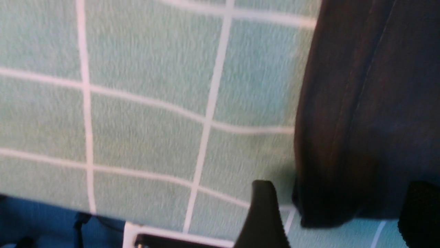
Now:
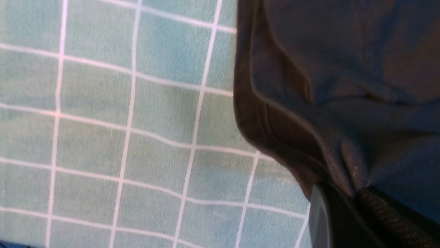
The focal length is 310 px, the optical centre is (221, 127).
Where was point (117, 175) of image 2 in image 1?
[77, 80]
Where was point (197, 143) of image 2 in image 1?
[235, 10]
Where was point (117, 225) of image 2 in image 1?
[96, 164]
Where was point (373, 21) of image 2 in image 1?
out of view
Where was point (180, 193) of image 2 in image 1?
[201, 114]
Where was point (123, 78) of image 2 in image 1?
out of view
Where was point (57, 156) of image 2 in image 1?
out of view
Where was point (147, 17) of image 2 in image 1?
out of view
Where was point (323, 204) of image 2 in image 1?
on the gripper
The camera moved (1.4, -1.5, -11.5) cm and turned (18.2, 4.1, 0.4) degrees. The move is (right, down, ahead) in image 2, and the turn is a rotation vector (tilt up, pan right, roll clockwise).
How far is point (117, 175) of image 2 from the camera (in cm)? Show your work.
Same point in image 1: (77, 80)
Lens distortion: small
Corrected for the turn = (77, 80) rotated by (-18.2, -4.1, -0.4) degrees = (48, 181)
Shift in x = 48 - 117 = -69 px
Pixels from centre = 48 - 221 = -173 px
Depth = (focal length × move right - pixels from centre × move ahead) / shift = (310 × 1.4 - (-173) × (-11.5)) / (-69) = (434 - 1989.5) / (-69) = -1555.5 / (-69) = 22.5 cm
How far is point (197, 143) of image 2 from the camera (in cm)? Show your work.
Same point in image 1: (235, 10)
Lens distortion: small
Corrected for the turn = (235, 10) rotated by (-18.2, -4.1, -0.4) degrees = (212, 114)
Shift in y = 114 - 143 = -29 px
Pixels from centre = 114 - 127 = -13 px
Depth = (focal length × move down - pixels from centre × move ahead) / shift = (310 × (-1.5) - (-13) × (-11.5)) / (-29) = (-465 - 149.5) / (-29) = -614.5 / (-29) = 21.2 cm
